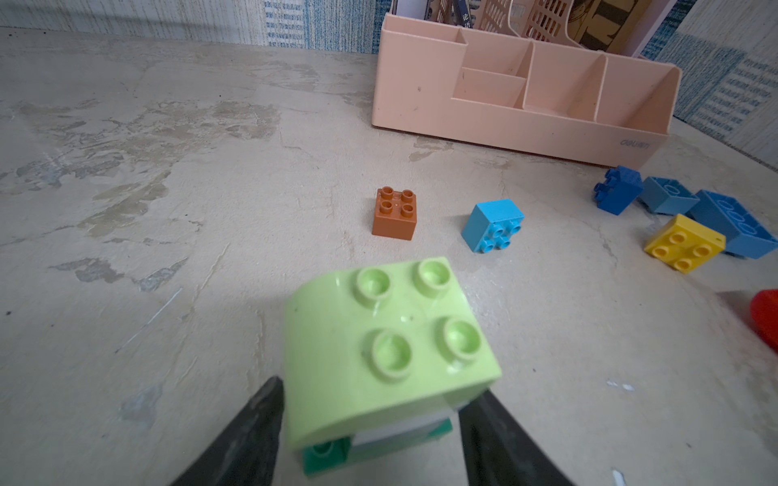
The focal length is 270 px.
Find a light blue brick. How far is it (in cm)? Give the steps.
Location: (492, 224)
Edges: (473, 252), (510, 199)
Apparent size = √((510 - 473)² + (252 - 199)²) = 65 px
Actual size ≈ 4.5 cm
Distance from the camera = focal length × actual size / apparent size = 270 × 4.5 / 65 = 18.7 cm
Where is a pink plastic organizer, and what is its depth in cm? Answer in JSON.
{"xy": [505, 125], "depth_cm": 28.6}
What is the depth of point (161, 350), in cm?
13.5
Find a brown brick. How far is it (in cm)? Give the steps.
Location: (394, 213)
Edges: (392, 238), (399, 191)
Apparent size = √((399 - 392)² + (238 - 191)²) = 48 px
Actual size ≈ 3.5 cm
Distance from the camera = focal length × actual size / apparent size = 270 × 3.5 / 48 = 19.7 cm
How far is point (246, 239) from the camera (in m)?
0.185
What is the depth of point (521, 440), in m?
0.067
